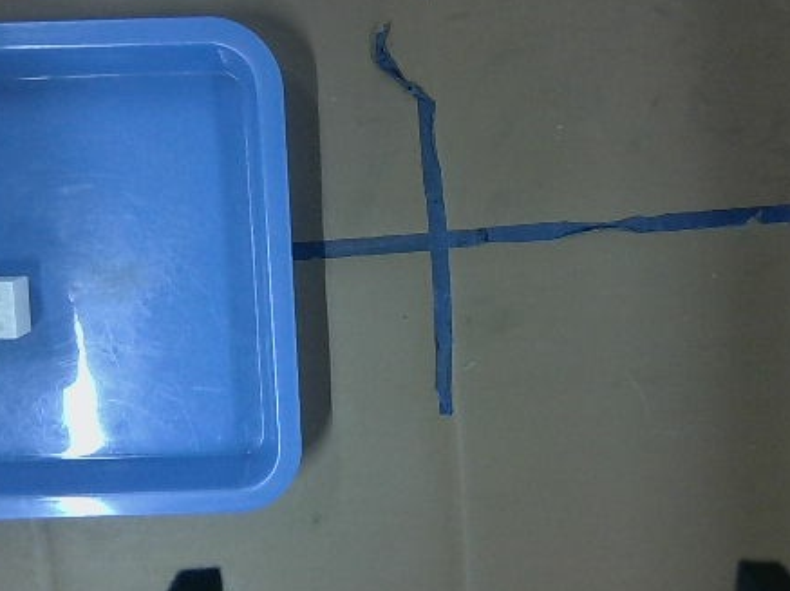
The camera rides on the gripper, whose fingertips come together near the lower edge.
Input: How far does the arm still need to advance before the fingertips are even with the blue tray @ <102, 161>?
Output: Approx. 0.312 m
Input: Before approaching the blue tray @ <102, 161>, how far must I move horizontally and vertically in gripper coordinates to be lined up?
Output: Left: 0.184 m; up: 0.095 m
